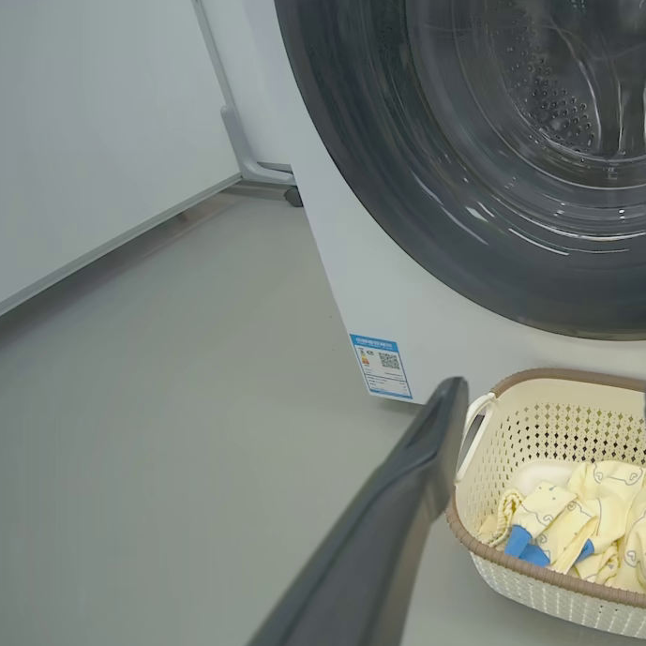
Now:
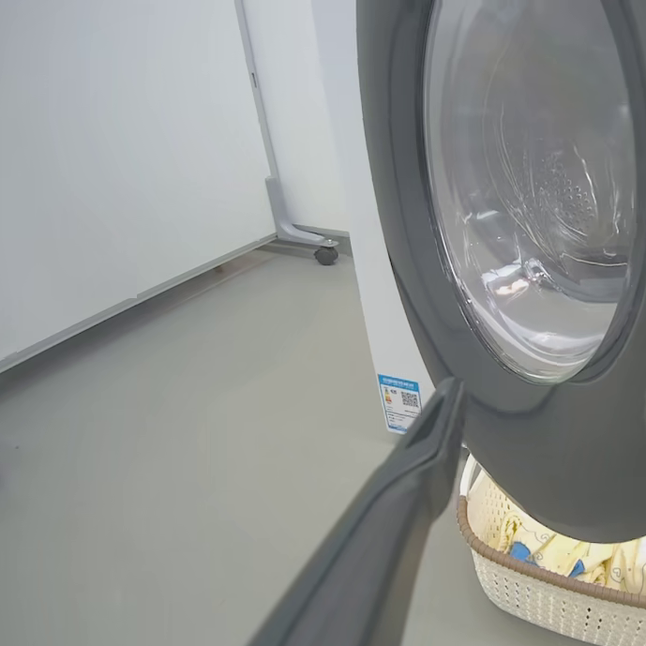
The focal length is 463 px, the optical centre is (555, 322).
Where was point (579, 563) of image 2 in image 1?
[588, 543]
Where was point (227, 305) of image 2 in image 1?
[192, 257]
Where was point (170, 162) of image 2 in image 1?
[104, 97]
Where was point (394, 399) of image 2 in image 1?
[372, 361]
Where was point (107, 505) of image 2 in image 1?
[67, 490]
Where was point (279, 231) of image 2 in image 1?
[244, 170]
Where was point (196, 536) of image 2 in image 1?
[164, 522]
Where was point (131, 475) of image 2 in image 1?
[93, 455]
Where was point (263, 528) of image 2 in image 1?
[237, 509]
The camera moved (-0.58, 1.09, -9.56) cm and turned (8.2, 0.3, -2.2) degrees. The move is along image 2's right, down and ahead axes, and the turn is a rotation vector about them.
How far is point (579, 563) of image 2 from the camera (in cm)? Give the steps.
Same point in image 1: (588, 543)
Lens distortion: small
With the camera's turn undone = (588, 543) rotated by (-8.2, -0.3, 2.2) degrees = (578, 632)
Parallax in y = 632 - 563 = 69 px
Pixels from centre = 632 - 322 = 310 px
Depth = (focal length × move down - pixels from centre × move ahead) / parallax = (463 × 1.09 - 310 × (-9.56)) / 69 = (504.67 - (-2963.6)) / 69 = 3468.27 / 69 = 50.3 cm
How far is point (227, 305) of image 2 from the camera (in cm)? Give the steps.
Same point in image 1: (192, 257)
Lens distortion: too large to triangulate
Depth by eye ≈ 108.4 cm
